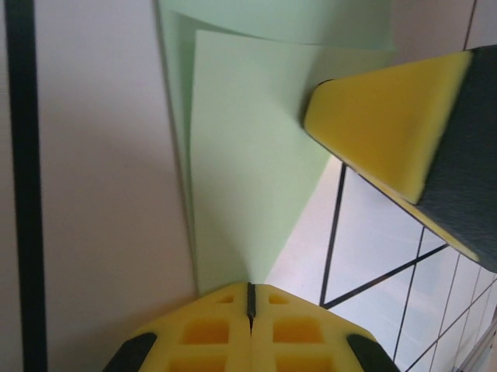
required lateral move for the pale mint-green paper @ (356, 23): right
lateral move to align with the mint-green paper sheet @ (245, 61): left 0.002 meters
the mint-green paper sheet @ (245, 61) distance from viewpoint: 0.079 meters
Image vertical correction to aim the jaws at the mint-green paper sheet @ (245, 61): up
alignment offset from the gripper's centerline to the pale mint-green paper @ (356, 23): right 0.035 meters / up 0.076 meters
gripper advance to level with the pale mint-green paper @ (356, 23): 0.049 meters
